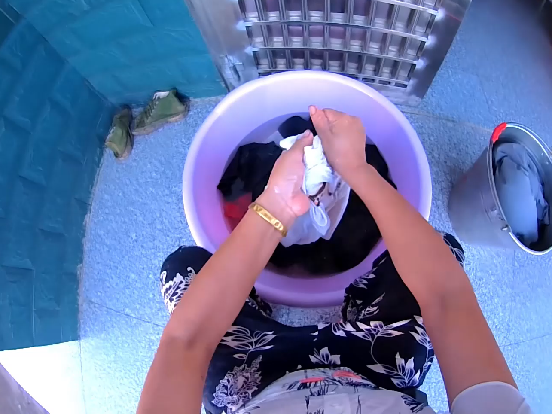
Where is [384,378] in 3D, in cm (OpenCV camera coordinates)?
(16.9, 26.2, 31.7)

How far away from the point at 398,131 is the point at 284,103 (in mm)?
301

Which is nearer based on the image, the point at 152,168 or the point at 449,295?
the point at 449,295

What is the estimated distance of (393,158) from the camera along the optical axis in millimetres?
619

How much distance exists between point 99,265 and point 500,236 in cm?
134.9

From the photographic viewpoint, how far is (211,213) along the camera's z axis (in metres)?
0.615

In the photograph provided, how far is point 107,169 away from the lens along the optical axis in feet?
2.731

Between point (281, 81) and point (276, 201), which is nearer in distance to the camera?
point (276, 201)

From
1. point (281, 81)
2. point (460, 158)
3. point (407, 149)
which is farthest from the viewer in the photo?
point (460, 158)

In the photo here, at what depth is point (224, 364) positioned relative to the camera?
12.90 inches

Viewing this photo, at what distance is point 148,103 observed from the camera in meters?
0.814

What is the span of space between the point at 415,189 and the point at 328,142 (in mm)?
323

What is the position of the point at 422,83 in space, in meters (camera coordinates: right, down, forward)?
(0.444, -0.377, 0.645)

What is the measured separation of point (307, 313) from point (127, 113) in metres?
0.930

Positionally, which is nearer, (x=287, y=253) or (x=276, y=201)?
(x=276, y=201)

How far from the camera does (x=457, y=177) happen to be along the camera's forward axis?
0.701 m

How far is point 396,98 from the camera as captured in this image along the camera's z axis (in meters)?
0.751

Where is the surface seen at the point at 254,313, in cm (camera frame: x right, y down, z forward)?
(-3.1, 15.7, 36.4)

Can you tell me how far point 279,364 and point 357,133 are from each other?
37.3 cm

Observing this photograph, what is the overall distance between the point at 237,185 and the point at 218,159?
0.290 ft

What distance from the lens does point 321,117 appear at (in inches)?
13.78

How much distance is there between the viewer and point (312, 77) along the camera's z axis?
2.042ft

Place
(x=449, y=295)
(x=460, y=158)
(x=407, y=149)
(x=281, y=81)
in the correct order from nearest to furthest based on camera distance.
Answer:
(x=449, y=295), (x=407, y=149), (x=281, y=81), (x=460, y=158)
